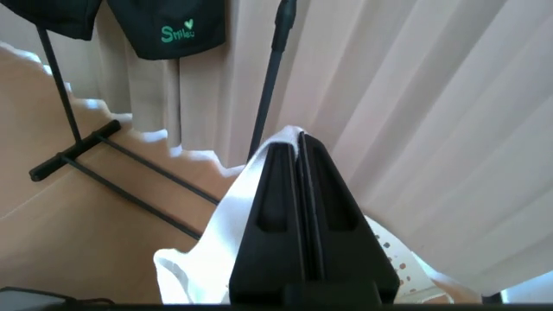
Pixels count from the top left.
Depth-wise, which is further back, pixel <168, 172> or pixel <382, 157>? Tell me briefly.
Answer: Pixel <168, 172>, by depth.
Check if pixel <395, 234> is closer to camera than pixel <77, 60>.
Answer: yes
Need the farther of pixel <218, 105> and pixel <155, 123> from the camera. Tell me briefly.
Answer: Pixel <155, 123>, I'd say.
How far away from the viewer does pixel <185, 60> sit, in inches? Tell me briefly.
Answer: 37 inches from the camera.
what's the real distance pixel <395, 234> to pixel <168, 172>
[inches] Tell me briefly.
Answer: Straight line: 38 inches.
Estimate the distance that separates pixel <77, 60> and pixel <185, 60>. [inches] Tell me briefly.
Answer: Somewhere around 27 inches.
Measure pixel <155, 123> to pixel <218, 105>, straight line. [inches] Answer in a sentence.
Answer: It's about 15 inches.
